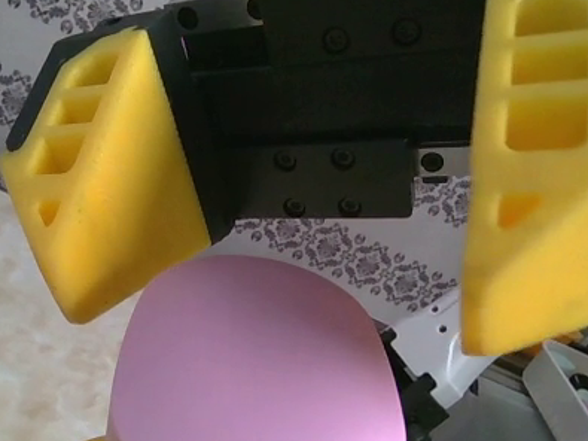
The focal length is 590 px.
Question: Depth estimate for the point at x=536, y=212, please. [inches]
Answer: 3.1 inches

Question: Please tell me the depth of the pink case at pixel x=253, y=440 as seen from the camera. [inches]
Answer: 2.7 inches

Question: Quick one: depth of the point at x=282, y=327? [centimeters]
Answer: 8.7 centimeters

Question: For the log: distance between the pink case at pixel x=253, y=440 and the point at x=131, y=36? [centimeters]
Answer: 9.5 centimeters

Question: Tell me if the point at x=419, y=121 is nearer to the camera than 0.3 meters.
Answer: yes

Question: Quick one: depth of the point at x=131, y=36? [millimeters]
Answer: 129 millimeters

